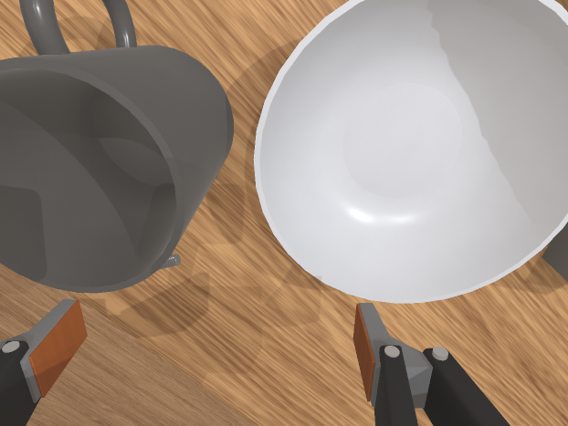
Can you tell how far the mug near x=96, y=156 is from the camera?
Around 8.9 in.
What is the distance between the camera and the surface at x=458, y=196?
Around 9.3 in.
What's the distance to the bowl near x=422, y=142 from the camera position?
Around 8.9 in.
Estimate the distance from the camera to the surface at x=174, y=374.
Around 55.1 in.
Which of the surface at x=421, y=295 or the surface at x=382, y=312 is the shorter distance from the camera?
The surface at x=421, y=295.
